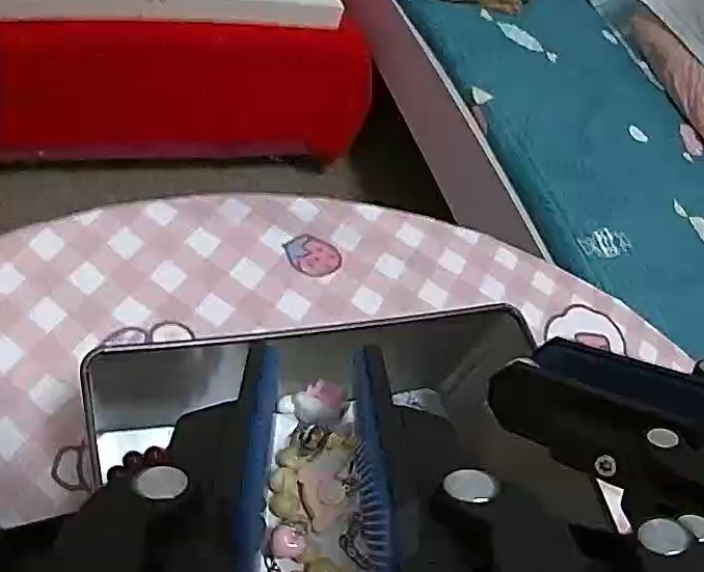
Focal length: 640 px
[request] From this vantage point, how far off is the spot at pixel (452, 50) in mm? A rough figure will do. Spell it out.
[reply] nine hundred ninety-eight millimetres
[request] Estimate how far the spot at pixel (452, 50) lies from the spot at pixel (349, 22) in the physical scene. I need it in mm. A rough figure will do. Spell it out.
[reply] two hundred nine millimetres
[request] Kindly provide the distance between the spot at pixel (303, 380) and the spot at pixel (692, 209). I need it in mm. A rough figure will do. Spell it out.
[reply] nine hundred seventy-eight millimetres
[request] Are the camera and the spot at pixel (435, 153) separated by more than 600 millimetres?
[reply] yep
